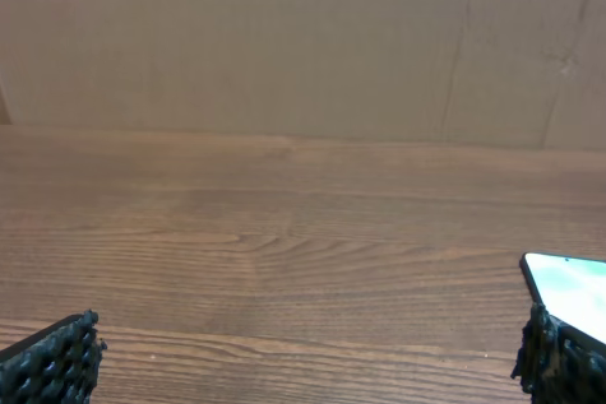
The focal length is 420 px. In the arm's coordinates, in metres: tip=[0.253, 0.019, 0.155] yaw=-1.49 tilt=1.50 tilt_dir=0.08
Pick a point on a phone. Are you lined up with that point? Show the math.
Phone: at (578, 286)
Going straight down, the gripper lands: below the image
Offset right in the image: about 0.237 m
Offset up in the image: about 0.189 m
Image right, in the arm's axes = (cos(yaw), sin(yaw)) = (cos(-1.49), sin(-1.49)) = (0.081, -0.997)
Image up, in the arm's axes = (-sin(yaw), cos(yaw)) = (0.997, 0.081)
Move = offset right * image right + offset up * image up = 0.237 * (0.081, -0.997) + 0.189 * (0.997, 0.081) = (0.208, -0.221) m
Goal = tip + move = (0.253, 0.019) + (0.208, -0.221) = (0.461, -0.202) m
Distance to move = sqrt(0.208^2 + (-0.221)^2) = 0.303 m
Lined up (within 0.02 m)? 0.303 >= 0.02, so no
